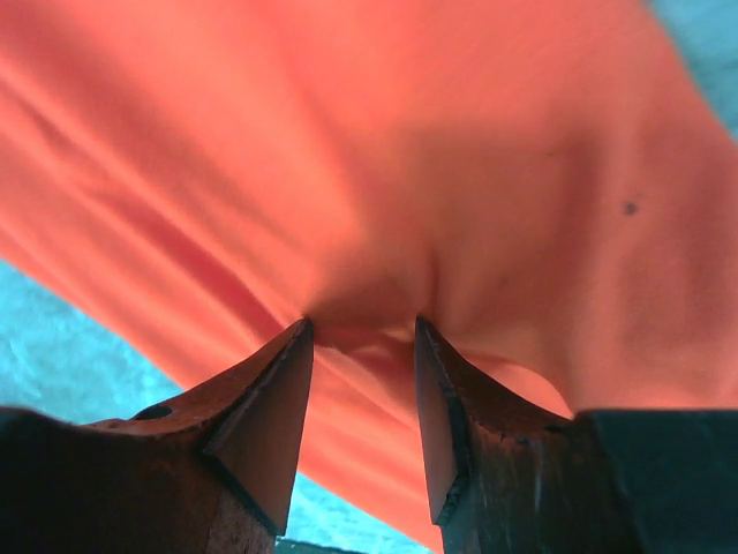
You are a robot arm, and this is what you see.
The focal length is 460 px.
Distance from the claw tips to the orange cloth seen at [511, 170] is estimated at 70 millimetres.
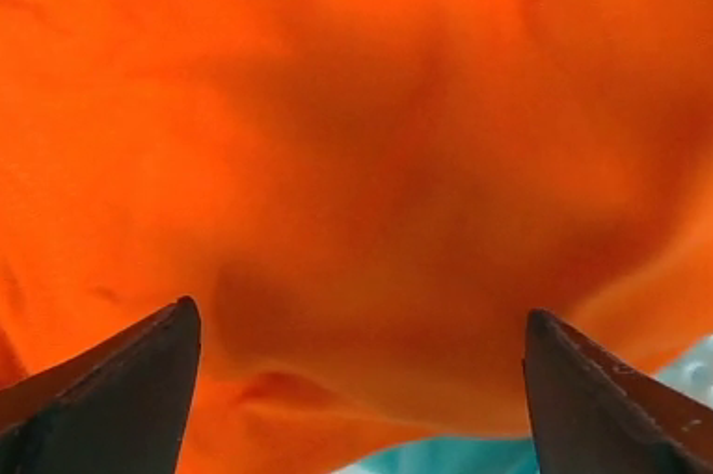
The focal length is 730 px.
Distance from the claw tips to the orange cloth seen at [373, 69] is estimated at 51 millimetres.
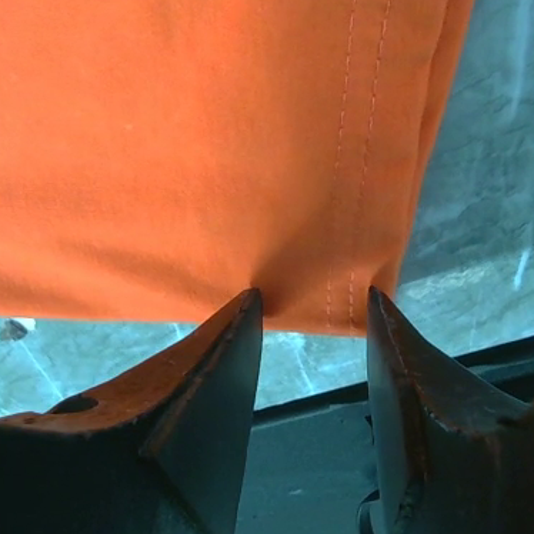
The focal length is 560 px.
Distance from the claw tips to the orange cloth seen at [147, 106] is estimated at 65 millimetres.
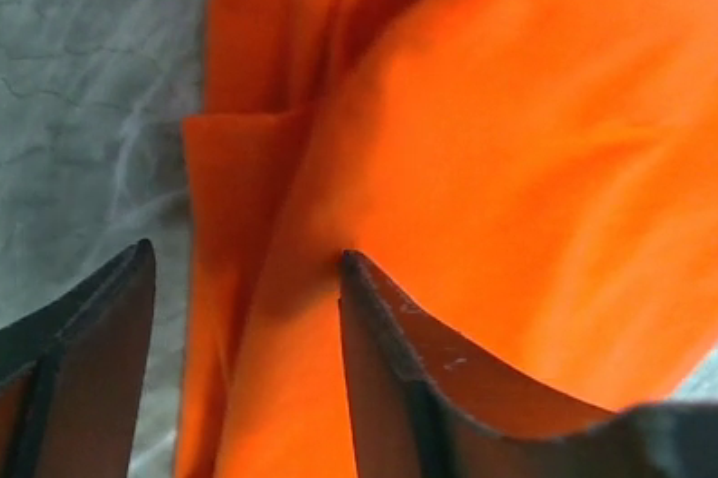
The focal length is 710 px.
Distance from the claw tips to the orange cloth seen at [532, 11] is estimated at 75 millimetres.
